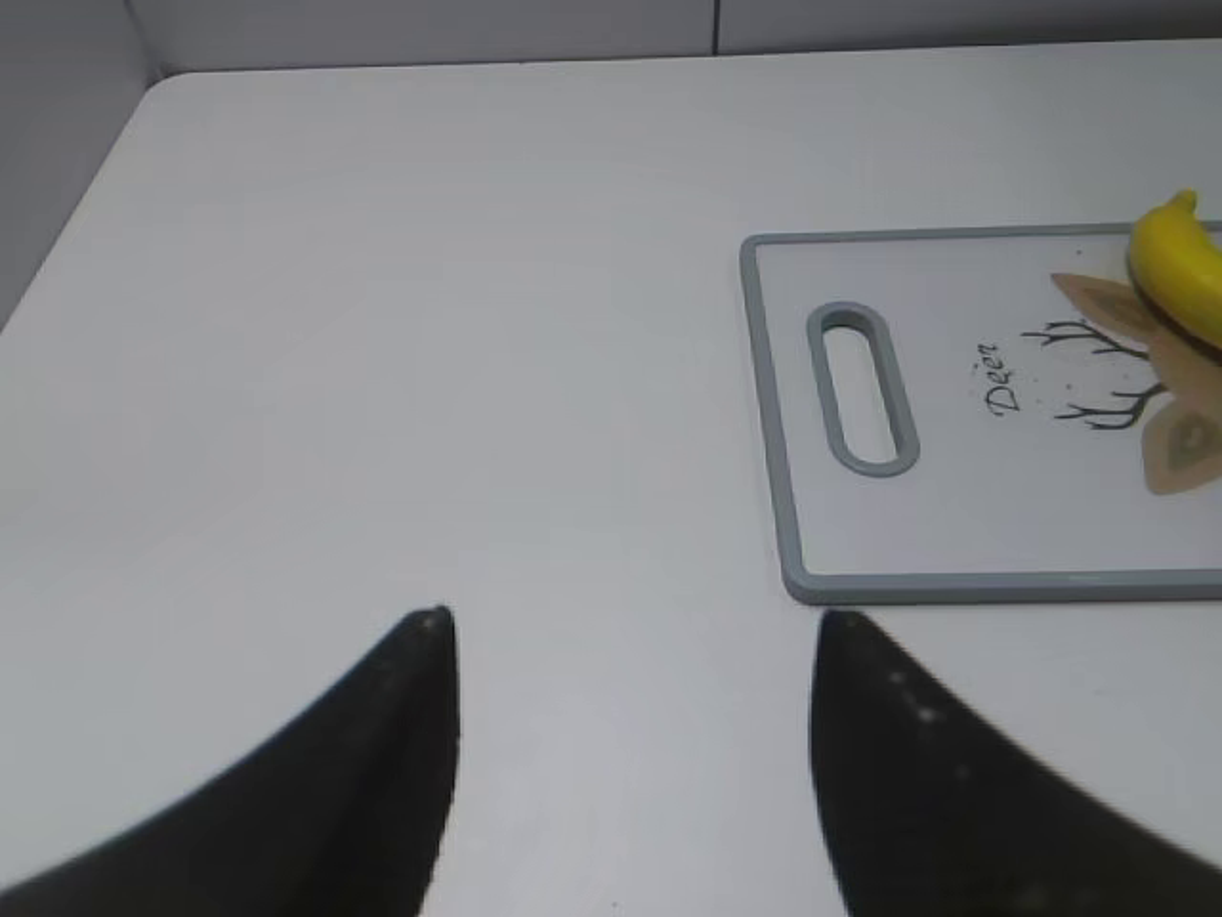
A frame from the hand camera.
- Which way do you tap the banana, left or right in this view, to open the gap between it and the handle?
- right
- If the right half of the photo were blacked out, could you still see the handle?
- no
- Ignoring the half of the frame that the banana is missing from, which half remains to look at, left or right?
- right
